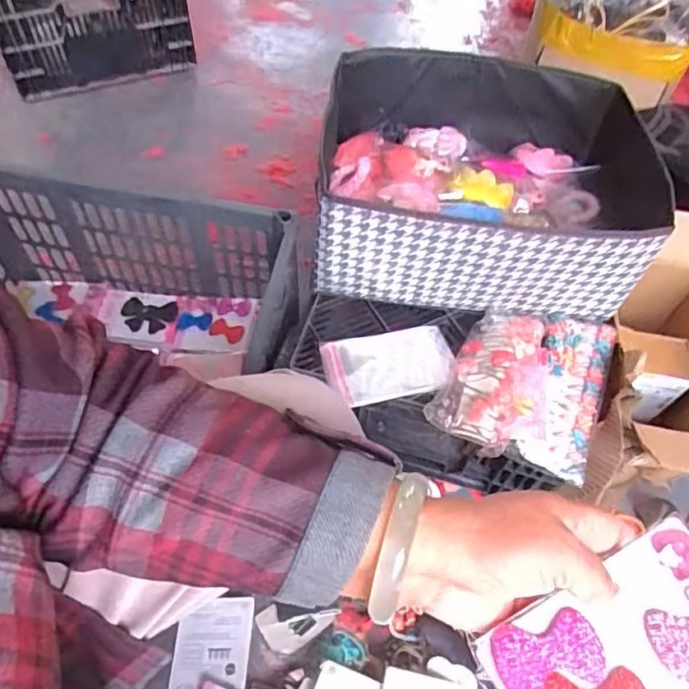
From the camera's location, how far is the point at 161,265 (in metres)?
0.901

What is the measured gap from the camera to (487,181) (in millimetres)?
795

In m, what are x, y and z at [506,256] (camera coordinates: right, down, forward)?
(0.188, -0.102, 0.664)

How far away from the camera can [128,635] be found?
1.245 feet

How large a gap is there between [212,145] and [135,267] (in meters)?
0.594

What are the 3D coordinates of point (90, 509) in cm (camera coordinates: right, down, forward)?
(-12.4, 8.1, 27.9)

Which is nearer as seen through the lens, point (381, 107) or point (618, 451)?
point (618, 451)

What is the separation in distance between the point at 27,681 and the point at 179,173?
1.132 meters

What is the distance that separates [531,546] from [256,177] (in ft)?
3.619

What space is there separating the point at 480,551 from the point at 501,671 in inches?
2.46

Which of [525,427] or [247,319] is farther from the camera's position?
[247,319]

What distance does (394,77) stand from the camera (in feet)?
2.738

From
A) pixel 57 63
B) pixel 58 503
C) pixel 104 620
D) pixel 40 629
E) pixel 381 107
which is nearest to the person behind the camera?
pixel 40 629

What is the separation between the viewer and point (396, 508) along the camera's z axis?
0.911 ft

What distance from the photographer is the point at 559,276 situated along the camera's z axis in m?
0.697

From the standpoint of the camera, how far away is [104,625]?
371mm

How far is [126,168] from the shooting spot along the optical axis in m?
1.280

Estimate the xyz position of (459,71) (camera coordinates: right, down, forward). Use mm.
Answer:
(164, -388, 832)

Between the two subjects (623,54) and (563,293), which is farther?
(623,54)

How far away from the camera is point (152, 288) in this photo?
0.940 metres

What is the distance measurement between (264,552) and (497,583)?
11.2 centimetres

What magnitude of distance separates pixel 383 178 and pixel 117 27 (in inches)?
37.40

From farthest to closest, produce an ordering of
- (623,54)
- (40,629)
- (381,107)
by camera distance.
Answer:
(623,54)
(381,107)
(40,629)
